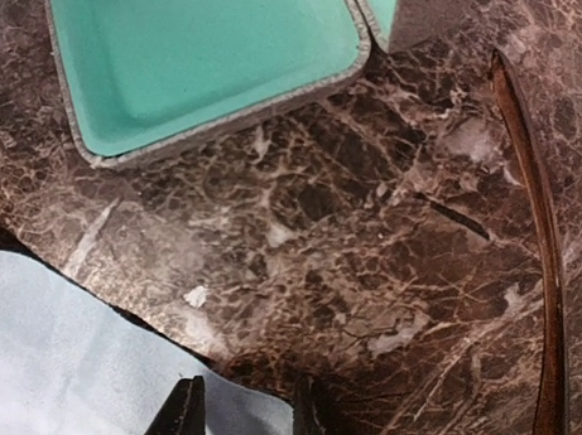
What is the vertical displacement of the open case near 197,14 from the gripper axis in the gripper's frame? Report lengths in m. Use a full sentence.
Relative to where the jaws point in the wrist view, the open case near 197,14 is 0.080 m up.
How far is it from the fingertips to the cloth near 46,380? Report lengths in m. Tell me briefly.
Distance from the fingertips to the cloth near 46,380: 0.060 m.
What's the sideways correction so the jaws line up with the open case near 197,14? Report lengths in m. Use a full sentence.
Measured sideways from the fingers, the position of the open case near 197,14 is 0.013 m to the left.
how far ahead of the gripper tips is the open case near 197,14 along its axis
Report lengths in m. Use a full sentence.
In the gripper's forward direction, the gap from the tips to the open case near 197,14 measures 0.048 m.
